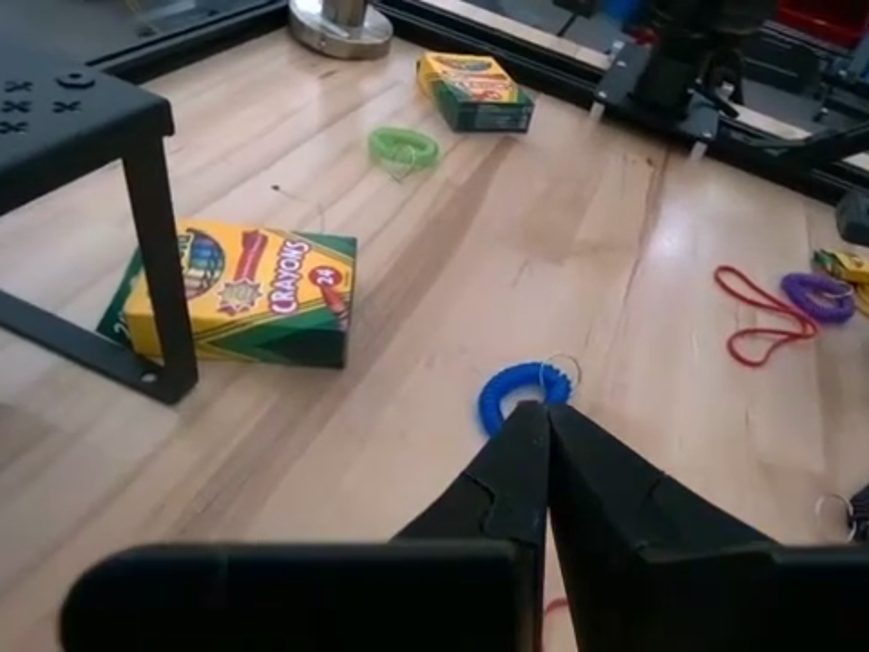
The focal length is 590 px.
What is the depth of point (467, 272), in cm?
36.6
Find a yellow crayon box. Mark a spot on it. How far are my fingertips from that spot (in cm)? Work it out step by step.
Where the fingertips would meet: pixel (548, 433), depth: about 11.0 cm
Yellow crayon box: pixel (466, 82), depth: about 50.2 cm
Forward = object depth - fingertip depth = 50.2 - 11.0 = 39.2 cm
Right of the fingertips: about -3.4 cm
Down from the fingertips: about -23.3 cm
Straight-line distance = sqrt(forward^2 + right^2 + down^2) = sqrt(39.2^2 + (-3.4)^2 + (-23.3)^2) = 45.7 cm
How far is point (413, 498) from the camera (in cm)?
25.1
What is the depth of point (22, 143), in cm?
14.3
